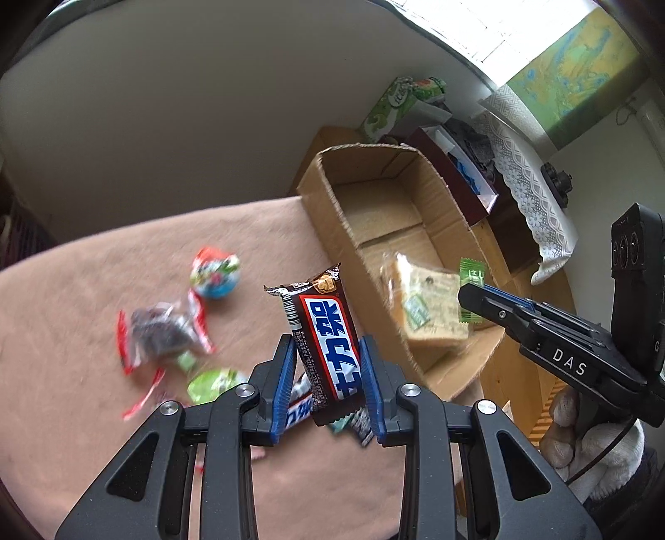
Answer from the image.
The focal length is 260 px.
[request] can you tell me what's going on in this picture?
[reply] a gripper holds a snack bar over a pinkish-tan surface scattered with sweets, while a second gripper marked das holds a small green packet over an open cardboard box.
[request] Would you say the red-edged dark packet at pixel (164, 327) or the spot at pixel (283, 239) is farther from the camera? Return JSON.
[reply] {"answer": "spot at pixel (283, 239)"}
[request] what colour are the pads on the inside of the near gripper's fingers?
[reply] blue
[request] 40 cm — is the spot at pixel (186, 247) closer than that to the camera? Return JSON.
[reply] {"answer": true}
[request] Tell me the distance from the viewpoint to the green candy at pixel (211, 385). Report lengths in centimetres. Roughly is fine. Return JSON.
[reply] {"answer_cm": 16}
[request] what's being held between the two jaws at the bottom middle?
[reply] a wrapped chocolate bar
